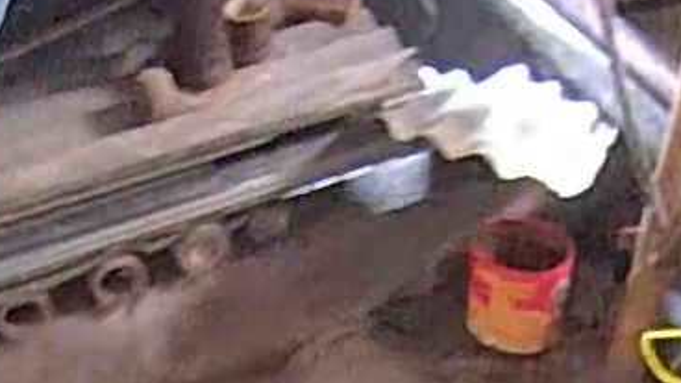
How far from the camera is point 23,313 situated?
1.548 metres

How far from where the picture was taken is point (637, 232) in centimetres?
165.0

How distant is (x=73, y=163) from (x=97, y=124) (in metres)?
0.086

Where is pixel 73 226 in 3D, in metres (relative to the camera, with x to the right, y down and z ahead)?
(-0.351, 0.047, 1.517)

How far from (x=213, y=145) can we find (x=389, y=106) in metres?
0.311

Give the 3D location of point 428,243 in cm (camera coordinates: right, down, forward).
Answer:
(13.0, 7.6, 179.4)

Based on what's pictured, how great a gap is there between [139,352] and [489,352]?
1.735 feet

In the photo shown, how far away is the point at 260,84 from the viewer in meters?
1.566

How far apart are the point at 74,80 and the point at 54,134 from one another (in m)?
0.075

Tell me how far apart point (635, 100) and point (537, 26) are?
0.427m

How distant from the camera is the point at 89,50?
149.3cm

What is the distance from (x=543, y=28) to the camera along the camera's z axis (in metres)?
2.049

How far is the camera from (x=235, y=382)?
1.681m

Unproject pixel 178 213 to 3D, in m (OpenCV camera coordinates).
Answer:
(-0.219, 0.030, 1.573)

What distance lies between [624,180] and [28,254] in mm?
860

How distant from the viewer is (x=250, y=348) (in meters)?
1.734

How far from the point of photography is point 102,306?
1.598 m

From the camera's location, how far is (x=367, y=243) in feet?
5.777
